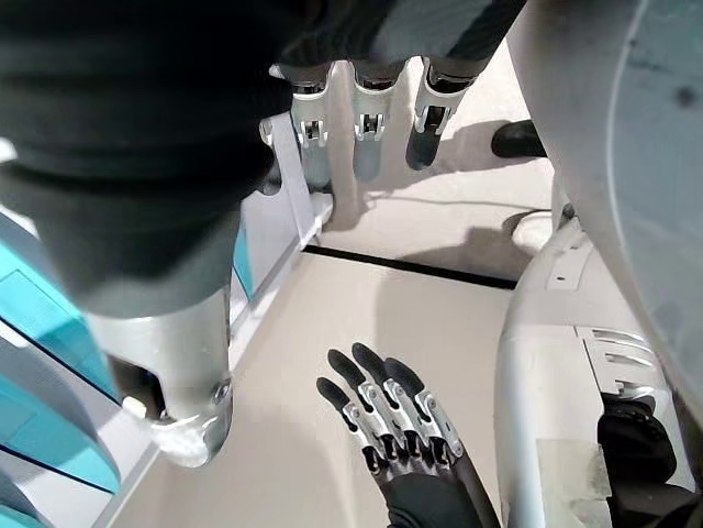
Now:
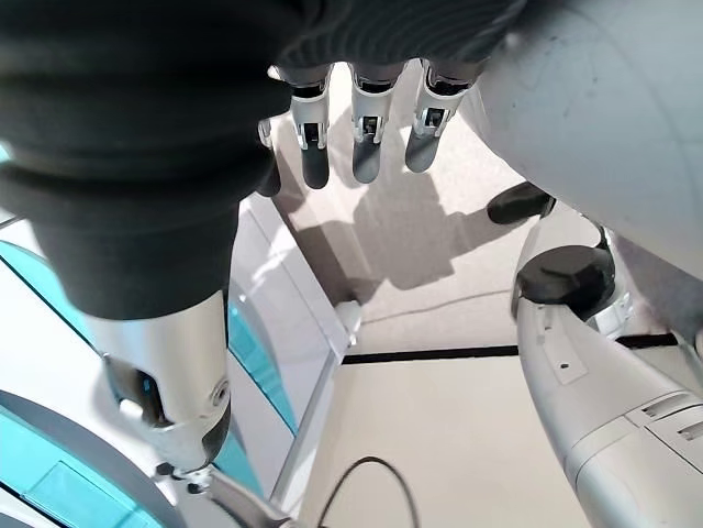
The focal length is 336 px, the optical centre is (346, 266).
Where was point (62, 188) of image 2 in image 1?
on the gripper
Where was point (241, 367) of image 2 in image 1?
hidden
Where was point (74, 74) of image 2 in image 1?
on the gripper
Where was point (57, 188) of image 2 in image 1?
on the gripper
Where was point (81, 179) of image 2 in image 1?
on the gripper
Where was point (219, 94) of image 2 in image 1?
on the gripper
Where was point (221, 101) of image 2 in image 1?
on the gripper
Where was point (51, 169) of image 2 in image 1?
on the gripper
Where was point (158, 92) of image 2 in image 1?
on the gripper
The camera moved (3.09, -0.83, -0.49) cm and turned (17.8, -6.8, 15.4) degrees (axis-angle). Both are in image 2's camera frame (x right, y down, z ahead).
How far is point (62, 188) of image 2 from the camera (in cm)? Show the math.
Match in image 1: it moves with the camera, so can't triangulate
Depth ≈ 4.5 cm
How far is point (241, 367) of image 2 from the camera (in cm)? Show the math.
Match in image 1: hidden, so can't triangulate
Depth ≈ 51.6 cm
